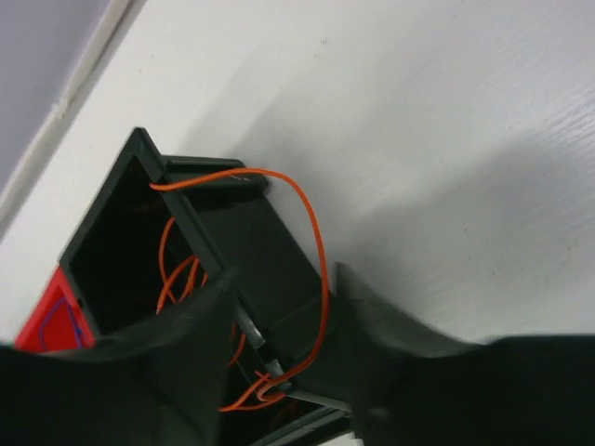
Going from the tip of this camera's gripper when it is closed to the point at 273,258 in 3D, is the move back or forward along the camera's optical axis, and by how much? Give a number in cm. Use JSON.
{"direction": "forward", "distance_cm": 4.3}

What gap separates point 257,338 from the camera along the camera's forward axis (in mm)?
148

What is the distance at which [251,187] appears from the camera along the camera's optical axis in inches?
8.65

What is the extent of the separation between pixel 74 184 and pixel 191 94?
0.602 ft

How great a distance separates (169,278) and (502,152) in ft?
0.716

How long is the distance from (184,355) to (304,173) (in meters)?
0.154

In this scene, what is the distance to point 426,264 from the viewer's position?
188 millimetres

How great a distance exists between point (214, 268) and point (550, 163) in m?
0.151

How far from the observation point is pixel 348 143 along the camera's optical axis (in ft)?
0.666

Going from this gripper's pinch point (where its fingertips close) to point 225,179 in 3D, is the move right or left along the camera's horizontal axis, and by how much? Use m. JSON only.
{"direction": "left", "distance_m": 0.035}

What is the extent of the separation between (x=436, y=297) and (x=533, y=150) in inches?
3.22

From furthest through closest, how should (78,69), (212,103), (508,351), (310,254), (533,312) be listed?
(78,69) → (212,103) → (310,254) → (533,312) → (508,351)

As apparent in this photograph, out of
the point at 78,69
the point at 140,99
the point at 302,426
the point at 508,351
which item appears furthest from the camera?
the point at 78,69

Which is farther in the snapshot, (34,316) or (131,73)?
(131,73)

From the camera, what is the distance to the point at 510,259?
6.59 inches

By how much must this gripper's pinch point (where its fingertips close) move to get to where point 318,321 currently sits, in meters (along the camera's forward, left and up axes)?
(0.026, -0.014, -0.026)

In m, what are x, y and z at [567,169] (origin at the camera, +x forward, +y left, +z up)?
(0.152, -0.113, 0.024)

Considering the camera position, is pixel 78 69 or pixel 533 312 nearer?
pixel 533 312

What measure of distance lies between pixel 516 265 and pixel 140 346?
162mm

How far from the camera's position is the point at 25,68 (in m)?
0.328

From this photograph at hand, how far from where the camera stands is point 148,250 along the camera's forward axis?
0.267m

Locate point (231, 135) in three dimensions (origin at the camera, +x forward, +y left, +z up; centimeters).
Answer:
(24.7, 4.5, 6.1)

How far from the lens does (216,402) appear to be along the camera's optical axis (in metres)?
0.110

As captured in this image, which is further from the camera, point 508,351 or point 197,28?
point 197,28

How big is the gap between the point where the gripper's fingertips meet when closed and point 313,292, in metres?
0.053

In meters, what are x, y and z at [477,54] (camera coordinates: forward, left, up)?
(0.165, -0.081, 0.078)

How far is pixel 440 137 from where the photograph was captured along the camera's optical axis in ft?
0.582
